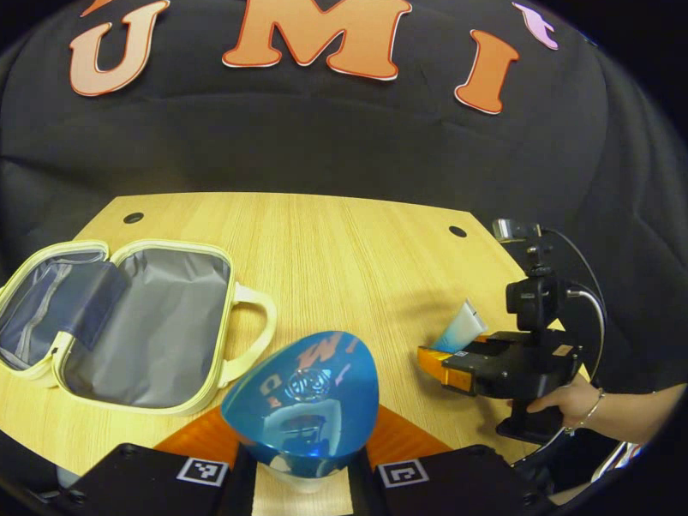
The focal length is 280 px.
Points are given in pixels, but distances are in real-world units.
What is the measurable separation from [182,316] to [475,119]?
2.803 feet

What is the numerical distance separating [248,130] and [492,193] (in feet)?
2.546

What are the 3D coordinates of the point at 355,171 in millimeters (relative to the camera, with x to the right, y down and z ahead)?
(35, -261, 693)

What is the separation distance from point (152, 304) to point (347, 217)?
1.671ft

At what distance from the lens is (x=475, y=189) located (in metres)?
0.799

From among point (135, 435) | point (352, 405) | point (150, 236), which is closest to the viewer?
point (352, 405)

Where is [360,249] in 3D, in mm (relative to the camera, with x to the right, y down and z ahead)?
(36, -20, 596)

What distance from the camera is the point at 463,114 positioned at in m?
0.590

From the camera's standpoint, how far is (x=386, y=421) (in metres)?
0.106

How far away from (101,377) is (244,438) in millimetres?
347

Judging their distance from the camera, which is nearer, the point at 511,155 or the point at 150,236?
the point at 150,236

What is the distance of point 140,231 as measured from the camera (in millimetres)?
512

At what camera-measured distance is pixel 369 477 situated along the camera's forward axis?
0.061 metres

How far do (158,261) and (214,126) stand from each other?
1.256 ft

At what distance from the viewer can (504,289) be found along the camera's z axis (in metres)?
0.585

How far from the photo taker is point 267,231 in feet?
1.940

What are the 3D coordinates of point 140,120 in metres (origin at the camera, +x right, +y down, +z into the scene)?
(-0.464, -0.394, 0.440)

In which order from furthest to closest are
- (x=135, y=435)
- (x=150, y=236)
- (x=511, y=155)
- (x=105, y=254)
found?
(x=511, y=155)
(x=150, y=236)
(x=105, y=254)
(x=135, y=435)

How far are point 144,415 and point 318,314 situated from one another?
0.317m

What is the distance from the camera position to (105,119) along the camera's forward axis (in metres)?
0.393

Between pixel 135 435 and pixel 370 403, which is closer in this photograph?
pixel 370 403

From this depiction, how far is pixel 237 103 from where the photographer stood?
1.624 ft
